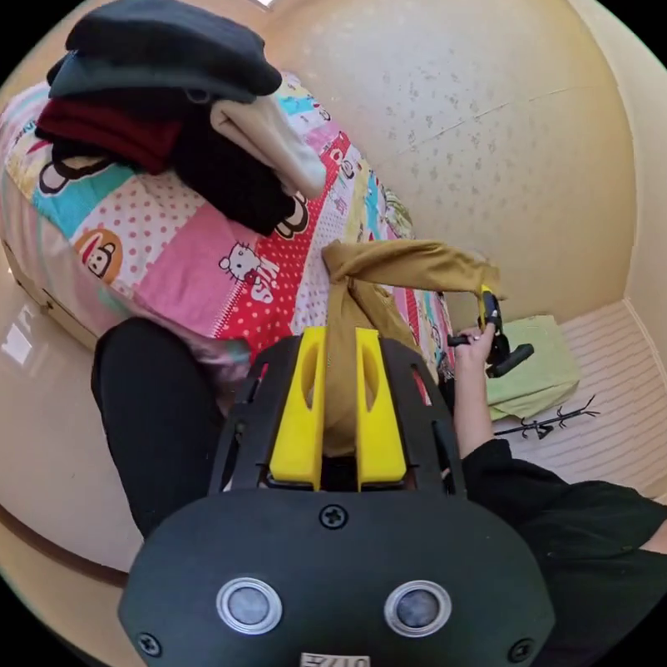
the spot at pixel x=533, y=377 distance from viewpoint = 6.1 ft
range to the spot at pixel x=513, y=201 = 4.5 ft
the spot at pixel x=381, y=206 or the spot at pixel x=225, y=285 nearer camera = the spot at pixel x=225, y=285
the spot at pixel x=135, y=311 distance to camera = 0.8 ft
